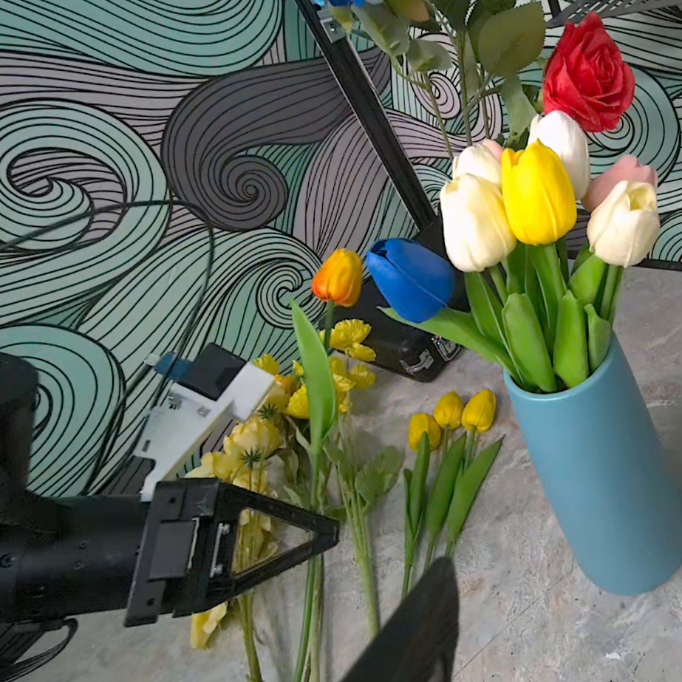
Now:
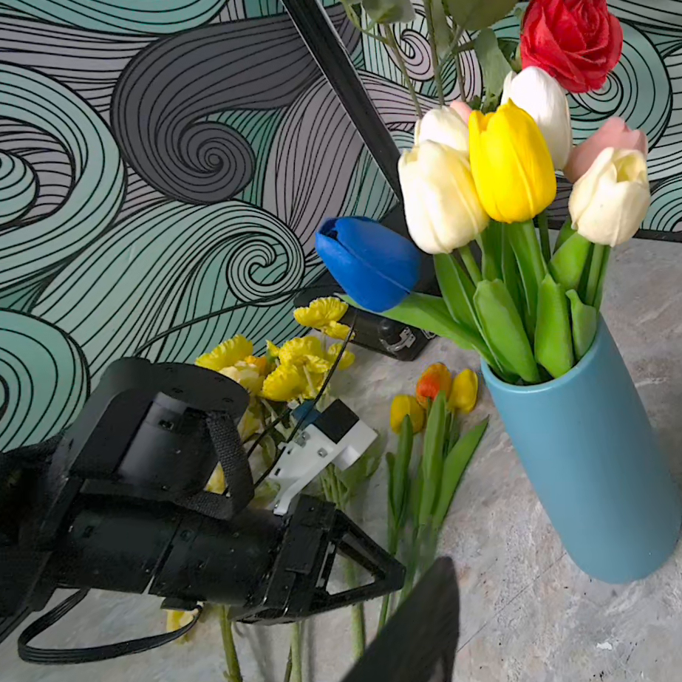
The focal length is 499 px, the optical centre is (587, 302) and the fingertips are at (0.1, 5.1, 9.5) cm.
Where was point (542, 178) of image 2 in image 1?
[565, 206]
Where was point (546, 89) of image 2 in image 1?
[568, 130]
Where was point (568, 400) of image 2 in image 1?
[583, 409]
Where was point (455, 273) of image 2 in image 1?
[484, 290]
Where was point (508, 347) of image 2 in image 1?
[529, 358]
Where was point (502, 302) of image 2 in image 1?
[527, 314]
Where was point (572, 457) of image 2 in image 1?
[585, 464]
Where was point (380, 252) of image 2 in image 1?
[422, 269]
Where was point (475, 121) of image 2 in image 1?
[507, 157]
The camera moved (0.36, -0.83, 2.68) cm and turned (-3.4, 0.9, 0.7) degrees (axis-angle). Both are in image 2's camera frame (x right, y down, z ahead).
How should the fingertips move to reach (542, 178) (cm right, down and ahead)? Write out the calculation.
In image 1: (565, 206)
Lens distortion: small
Without the rotation = (565, 206) rotated by (3.4, -0.9, -0.7) degrees = (555, 175)
Disparity in x = 555 - 542 = 13 px
Pixels from centre = 555 - 587 = -32 px
Depth = (focal length * move right - pixels from centre * move ahead) / disparity = (499 * 0.36 - (-32) * 2.68) / 13 = (179.64 - (-85.76)) / 13 = 265.4 / 13 = 20.4 cm
Right of the camera: about -1.9 cm
Down from the camera: about -4.8 cm
Offset = (right, down, depth) - fingertips = (-1.9, -4.8, 20.4) - (0.1, 5.1, 9.5) = (-2.0, -9.9, 10.9) cm
Between the fingers? no
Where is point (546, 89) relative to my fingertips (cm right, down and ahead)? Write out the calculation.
In image 1: (568, 130)
Lens distortion: small
Without the rotation = (568, 130) rotated by (3.4, -0.9, -0.7) degrees = (557, 96)
Disparity in x = 557 - 546 = 11 px
Pixels from centre = 557 - 587 = -30 px
Depth = (focal length * move right - pixels from centre * move ahead) / disparity = (499 * 0.36 - (-30) * 2.68) / 11 = (179.64 - (-80.4)) / 11 = 260.04 / 11 = 23.6 cm
Right of the camera: about -2.0 cm
Down from the camera: about -9.4 cm
Offset = (right, down, depth) - fingertips = (-2.0, -9.4, 23.6) - (0.1, 5.1, 9.5) = (-2.1, -14.5, 14.1) cm
Between the fingers? no
